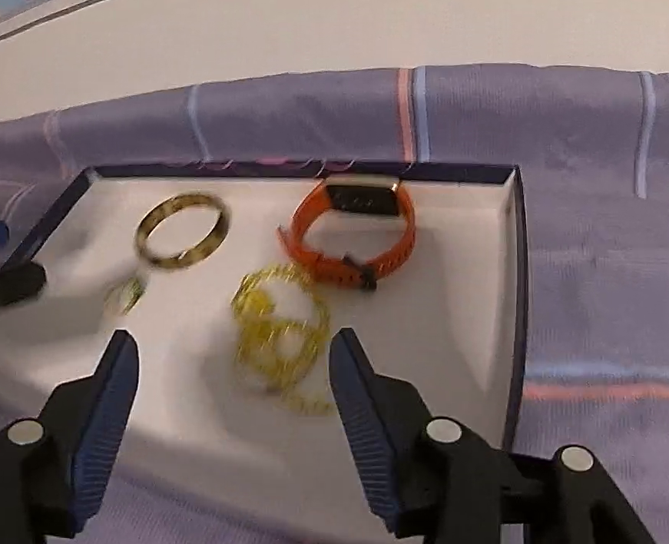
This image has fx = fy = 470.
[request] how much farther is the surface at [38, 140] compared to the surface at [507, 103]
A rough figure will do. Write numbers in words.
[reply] twelve centimetres
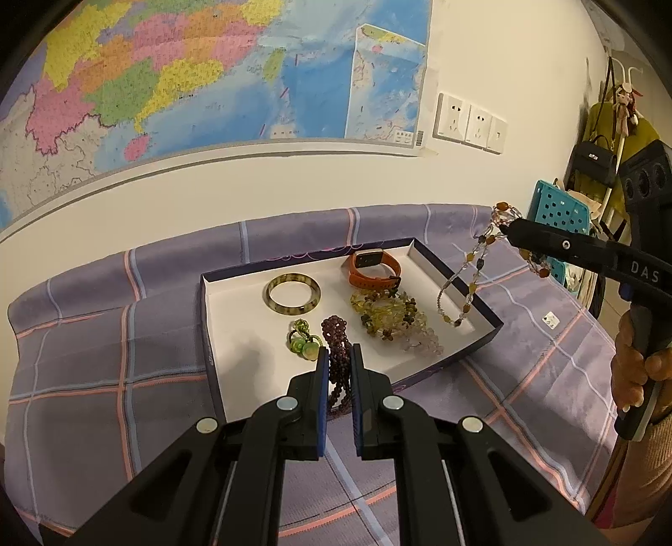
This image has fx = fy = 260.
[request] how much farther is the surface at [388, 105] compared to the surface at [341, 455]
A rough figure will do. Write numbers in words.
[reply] fourteen centimetres
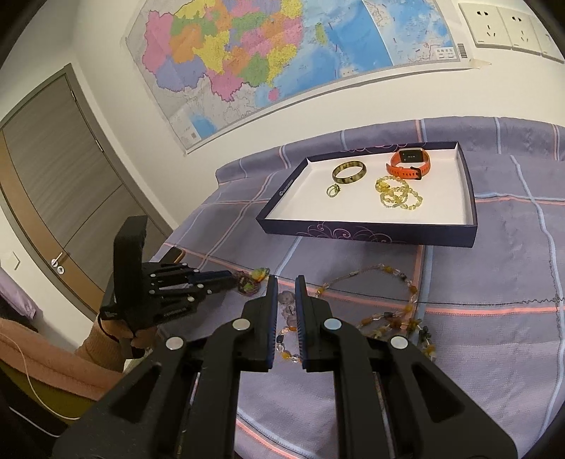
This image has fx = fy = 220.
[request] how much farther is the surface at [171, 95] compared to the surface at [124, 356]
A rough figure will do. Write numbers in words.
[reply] thirty-eight centimetres
